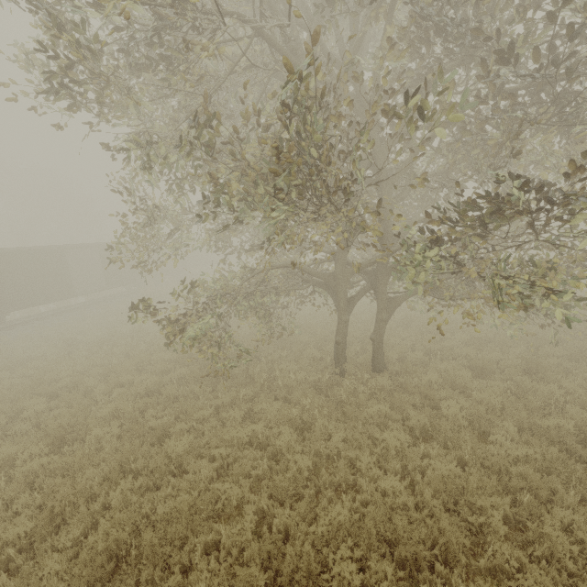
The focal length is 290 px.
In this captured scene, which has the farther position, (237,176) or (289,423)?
(289,423)

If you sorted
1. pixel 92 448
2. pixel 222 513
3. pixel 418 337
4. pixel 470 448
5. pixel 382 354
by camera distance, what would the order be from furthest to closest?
pixel 418 337
pixel 382 354
pixel 92 448
pixel 470 448
pixel 222 513

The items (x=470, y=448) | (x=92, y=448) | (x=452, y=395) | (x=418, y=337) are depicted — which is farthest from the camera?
(x=418, y=337)

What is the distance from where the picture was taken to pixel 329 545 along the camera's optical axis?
4.54 meters

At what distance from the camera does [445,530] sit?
14.8 feet

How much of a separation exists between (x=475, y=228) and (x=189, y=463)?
782 centimetres

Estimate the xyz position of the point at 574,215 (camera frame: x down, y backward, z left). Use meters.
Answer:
(-1.08, -4.06, -3.89)

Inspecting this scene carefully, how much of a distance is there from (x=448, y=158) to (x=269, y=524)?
32.2 feet

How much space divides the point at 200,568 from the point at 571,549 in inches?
218

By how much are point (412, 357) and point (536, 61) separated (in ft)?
28.4

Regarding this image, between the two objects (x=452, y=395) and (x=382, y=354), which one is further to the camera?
(x=382, y=354)

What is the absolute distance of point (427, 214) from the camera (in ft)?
16.9

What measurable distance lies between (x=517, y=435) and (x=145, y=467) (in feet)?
28.1

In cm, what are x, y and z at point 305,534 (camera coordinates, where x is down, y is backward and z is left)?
(403, -491, -21)

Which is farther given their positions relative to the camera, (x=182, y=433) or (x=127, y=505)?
(x=182, y=433)

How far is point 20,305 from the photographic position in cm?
1855

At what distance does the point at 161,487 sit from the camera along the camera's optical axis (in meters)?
6.00

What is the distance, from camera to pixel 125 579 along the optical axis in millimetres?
4574

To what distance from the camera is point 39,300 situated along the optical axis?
64.3 feet

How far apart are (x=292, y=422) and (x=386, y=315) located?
4456 mm

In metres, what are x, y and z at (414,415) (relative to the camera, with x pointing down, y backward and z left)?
(3.10, -7.43, -3.05)

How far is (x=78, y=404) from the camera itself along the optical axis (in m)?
9.52

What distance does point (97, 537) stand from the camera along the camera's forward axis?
5.13 meters
